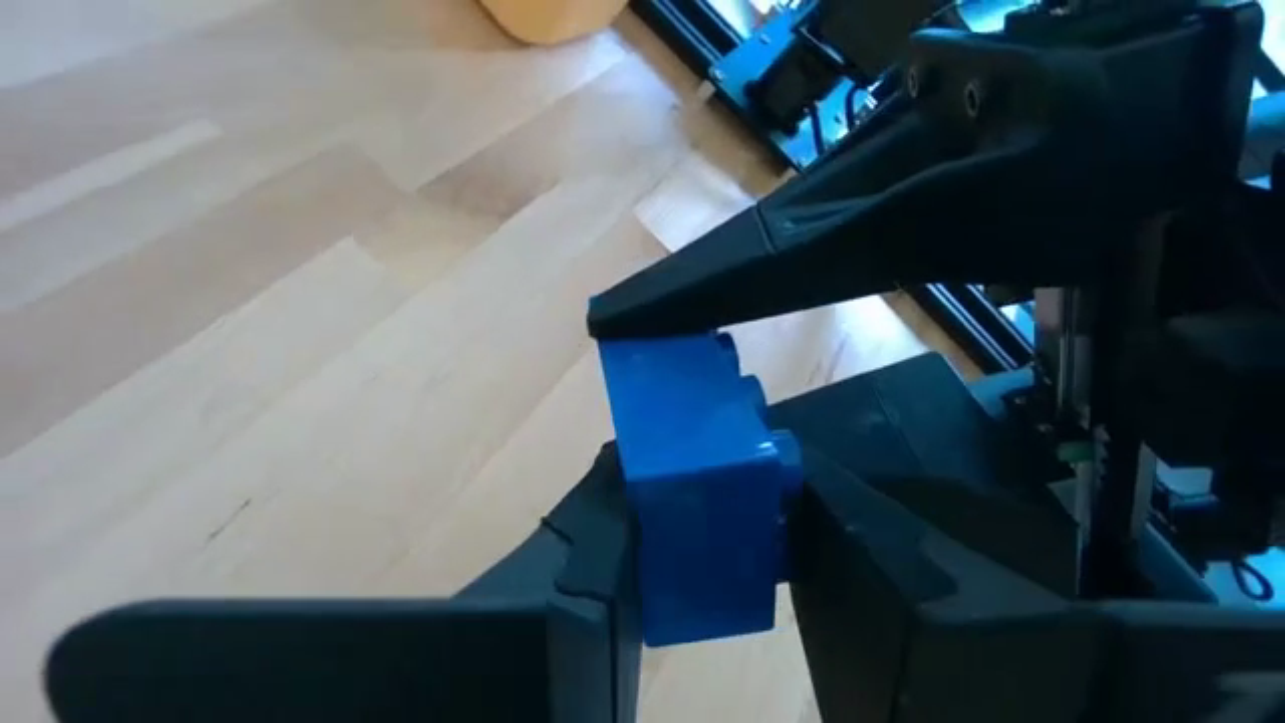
Depth estimate for the blue block at (x=711, y=464), please. Answer in millimetres.
85 millimetres.
For my lab report, what is the width of the blue block at (x=711, y=464)? Answer in millimetres.
24 millimetres.
Along its longest axis, how long is the blue block at (x=711, y=464)? Answer in millimetres.
47 millimetres.
